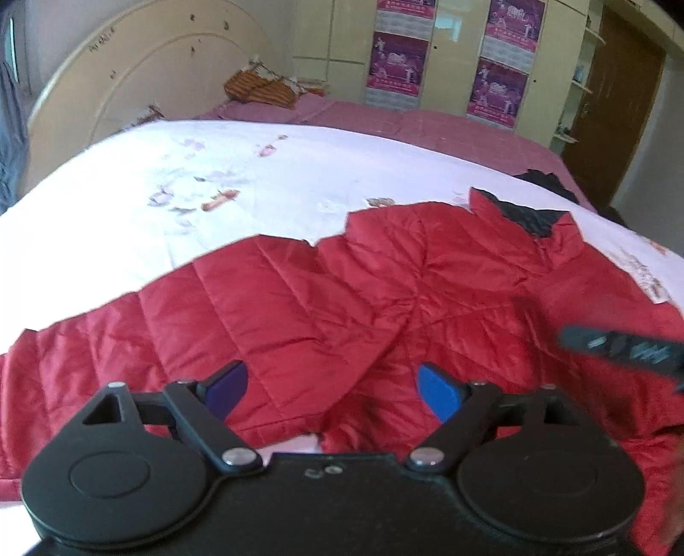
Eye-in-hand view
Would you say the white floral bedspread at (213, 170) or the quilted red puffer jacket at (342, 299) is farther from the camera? The white floral bedspread.
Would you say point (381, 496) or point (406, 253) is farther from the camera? Point (406, 253).
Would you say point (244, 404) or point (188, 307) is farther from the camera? Point (188, 307).
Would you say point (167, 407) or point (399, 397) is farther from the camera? Point (399, 397).
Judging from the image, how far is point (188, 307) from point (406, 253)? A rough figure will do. 18cm.
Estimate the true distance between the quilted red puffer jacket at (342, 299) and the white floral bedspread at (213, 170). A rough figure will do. 28cm.
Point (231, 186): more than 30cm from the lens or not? Yep.
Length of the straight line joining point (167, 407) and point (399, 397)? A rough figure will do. 14cm.
